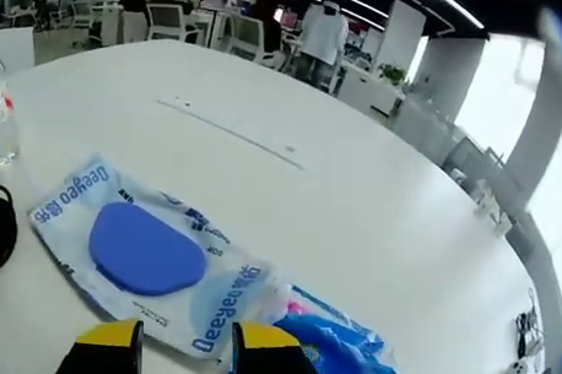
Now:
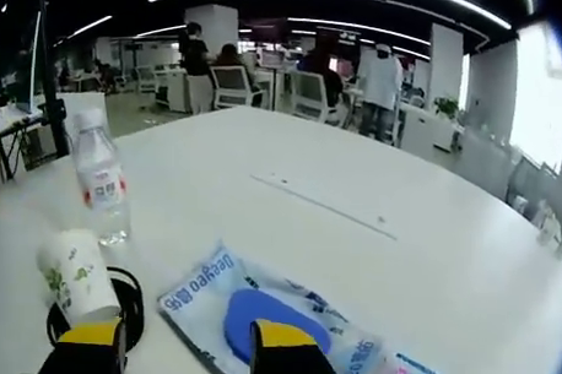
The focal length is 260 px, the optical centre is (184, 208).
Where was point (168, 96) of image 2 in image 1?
[102, 32]
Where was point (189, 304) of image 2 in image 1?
[58, 217]
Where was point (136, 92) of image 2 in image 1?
[70, 28]
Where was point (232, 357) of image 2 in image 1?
[95, 272]
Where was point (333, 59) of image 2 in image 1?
[279, 9]
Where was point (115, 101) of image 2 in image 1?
[48, 37]
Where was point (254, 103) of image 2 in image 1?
[187, 41]
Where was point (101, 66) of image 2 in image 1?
[37, 2]
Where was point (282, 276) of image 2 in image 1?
[159, 190]
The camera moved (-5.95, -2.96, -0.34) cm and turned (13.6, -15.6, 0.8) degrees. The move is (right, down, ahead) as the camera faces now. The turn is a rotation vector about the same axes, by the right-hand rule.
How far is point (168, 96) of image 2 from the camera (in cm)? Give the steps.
Same point in image 1: (102, 32)
Lens distortion: too large to triangulate
Estimated depth: about 417.5 cm
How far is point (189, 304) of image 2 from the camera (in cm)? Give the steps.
Same point in image 1: (58, 217)
Lens distortion: too large to triangulate
Estimated depth: about 24.3 cm
